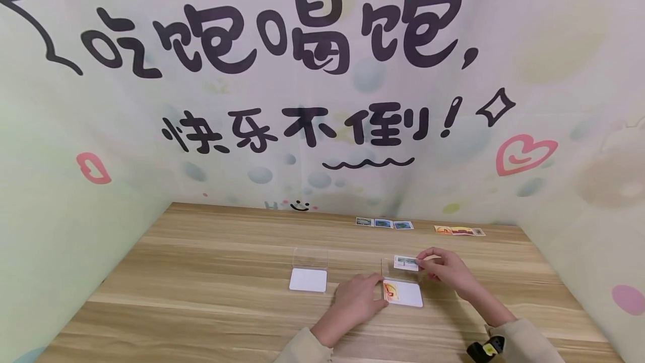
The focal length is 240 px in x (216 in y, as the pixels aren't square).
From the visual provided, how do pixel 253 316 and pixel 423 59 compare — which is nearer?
pixel 423 59

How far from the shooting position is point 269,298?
1.591 ft

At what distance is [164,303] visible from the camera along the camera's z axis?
469mm

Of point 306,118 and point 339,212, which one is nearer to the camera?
point 306,118

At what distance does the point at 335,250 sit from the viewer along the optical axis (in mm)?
586

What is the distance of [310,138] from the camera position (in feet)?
1.682

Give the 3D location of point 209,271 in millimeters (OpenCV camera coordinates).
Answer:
(-252, 219, 531)

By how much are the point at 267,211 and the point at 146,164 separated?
324 mm

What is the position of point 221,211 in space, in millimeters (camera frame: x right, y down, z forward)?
(-293, 95, 689)

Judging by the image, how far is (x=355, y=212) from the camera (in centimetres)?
68.0

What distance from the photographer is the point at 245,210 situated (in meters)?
0.697

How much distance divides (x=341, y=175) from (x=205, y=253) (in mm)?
379

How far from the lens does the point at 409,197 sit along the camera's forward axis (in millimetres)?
617

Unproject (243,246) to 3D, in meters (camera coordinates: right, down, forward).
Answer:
(-0.196, 0.176, 0.589)

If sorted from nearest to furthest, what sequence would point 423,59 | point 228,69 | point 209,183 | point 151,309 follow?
point 423,59 → point 228,69 → point 151,309 → point 209,183

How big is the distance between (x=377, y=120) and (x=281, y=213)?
0.396 m

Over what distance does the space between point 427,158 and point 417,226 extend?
245 millimetres

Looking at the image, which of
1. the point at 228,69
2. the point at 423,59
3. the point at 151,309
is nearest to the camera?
the point at 423,59

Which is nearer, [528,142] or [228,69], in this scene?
[228,69]

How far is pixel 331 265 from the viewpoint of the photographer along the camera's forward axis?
553 millimetres

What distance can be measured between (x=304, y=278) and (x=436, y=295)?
28.4 centimetres

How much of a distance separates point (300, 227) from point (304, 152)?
23.2cm

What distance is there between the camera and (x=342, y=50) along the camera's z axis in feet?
1.264
